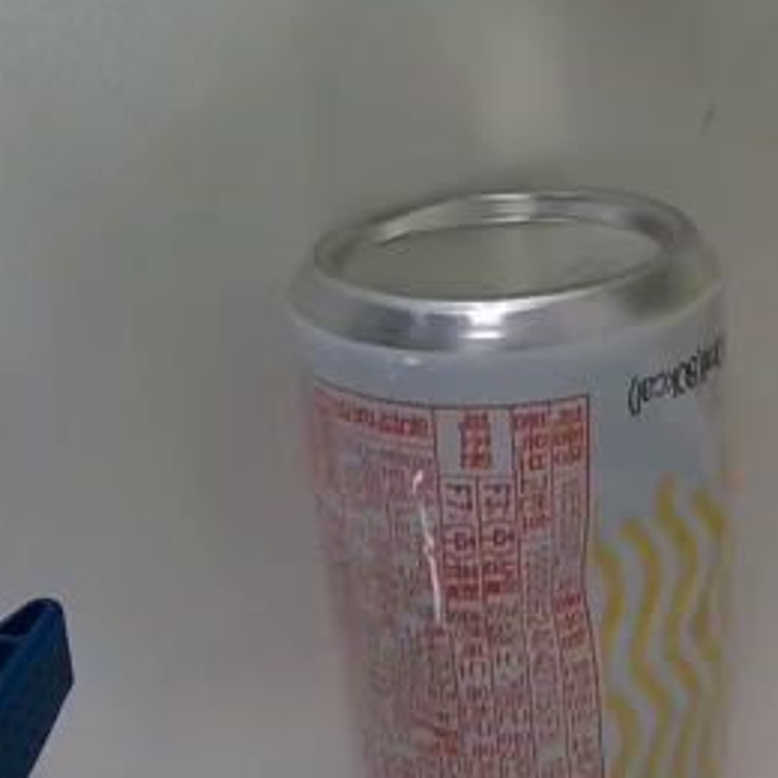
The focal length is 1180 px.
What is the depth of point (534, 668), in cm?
13.2
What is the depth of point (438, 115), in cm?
16.3
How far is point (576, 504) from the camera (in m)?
0.127
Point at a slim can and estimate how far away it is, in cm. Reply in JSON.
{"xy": [519, 468], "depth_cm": 12.3}
